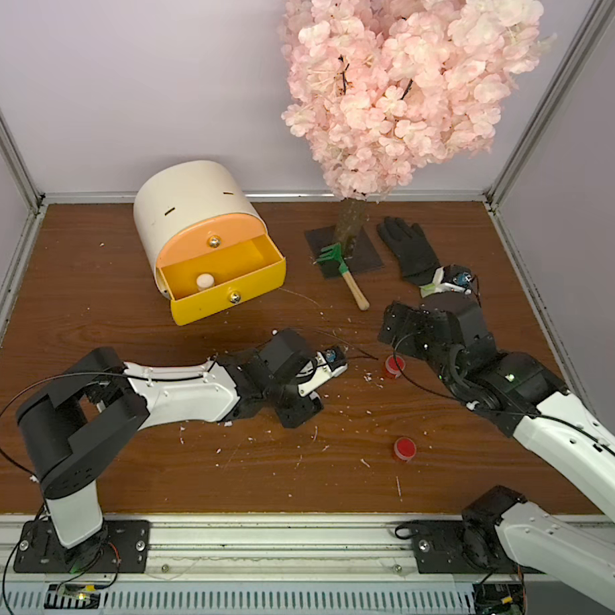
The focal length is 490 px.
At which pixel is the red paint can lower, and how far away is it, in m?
(405, 447), 0.814 m
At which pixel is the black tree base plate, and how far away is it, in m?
(362, 256), 1.105 m
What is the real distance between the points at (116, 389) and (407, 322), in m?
0.41
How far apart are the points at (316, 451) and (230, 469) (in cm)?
15.3
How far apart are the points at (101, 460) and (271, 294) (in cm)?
51.8
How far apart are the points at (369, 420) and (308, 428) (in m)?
0.11
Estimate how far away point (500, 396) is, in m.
0.52
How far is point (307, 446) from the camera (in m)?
0.85
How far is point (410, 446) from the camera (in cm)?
81.6
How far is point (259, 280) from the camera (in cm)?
86.2
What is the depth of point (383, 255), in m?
1.11
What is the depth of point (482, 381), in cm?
53.5
